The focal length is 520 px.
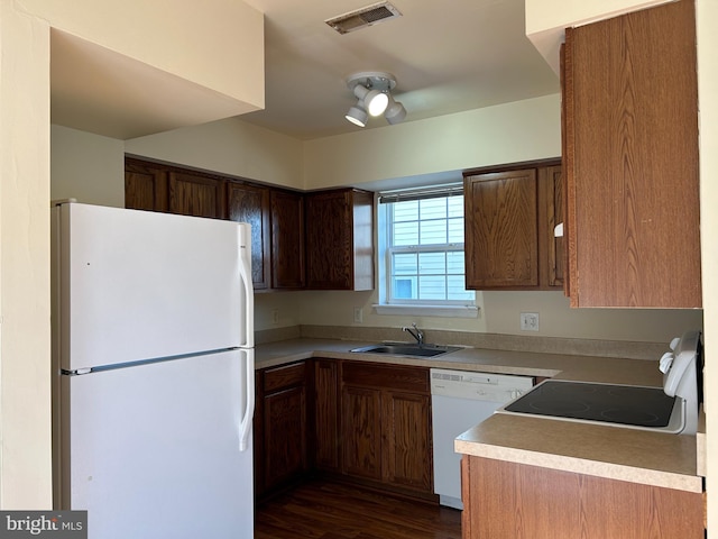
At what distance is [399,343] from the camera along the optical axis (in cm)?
380

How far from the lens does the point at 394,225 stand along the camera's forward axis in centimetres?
403

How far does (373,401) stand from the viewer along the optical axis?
10.8 feet

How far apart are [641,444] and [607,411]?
0.34m

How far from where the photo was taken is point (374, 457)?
331 centimetres

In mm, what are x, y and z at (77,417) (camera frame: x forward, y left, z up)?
(1545, 843, -442)

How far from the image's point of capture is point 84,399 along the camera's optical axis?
61.4 inches

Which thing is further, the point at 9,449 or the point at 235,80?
the point at 235,80

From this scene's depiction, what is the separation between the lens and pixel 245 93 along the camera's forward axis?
1.95 meters

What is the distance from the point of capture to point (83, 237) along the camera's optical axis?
1565 millimetres

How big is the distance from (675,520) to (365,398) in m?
2.14

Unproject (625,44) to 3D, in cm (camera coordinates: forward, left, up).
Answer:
(138, -71, 60)

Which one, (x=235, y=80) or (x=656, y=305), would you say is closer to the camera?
(x=656, y=305)

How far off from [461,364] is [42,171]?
230 centimetres

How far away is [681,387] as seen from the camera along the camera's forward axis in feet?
5.16

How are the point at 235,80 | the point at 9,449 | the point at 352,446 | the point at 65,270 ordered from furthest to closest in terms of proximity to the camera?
1. the point at 352,446
2. the point at 235,80
3. the point at 65,270
4. the point at 9,449

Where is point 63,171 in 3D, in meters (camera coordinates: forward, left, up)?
(2.28, 1.31, 0.43)

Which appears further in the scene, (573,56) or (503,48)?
(503,48)

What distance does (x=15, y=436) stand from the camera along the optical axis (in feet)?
4.18

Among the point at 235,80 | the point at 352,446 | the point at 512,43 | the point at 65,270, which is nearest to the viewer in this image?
the point at 65,270

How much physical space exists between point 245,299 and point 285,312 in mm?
2049

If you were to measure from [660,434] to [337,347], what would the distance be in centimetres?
230

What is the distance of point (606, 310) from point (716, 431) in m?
1.97
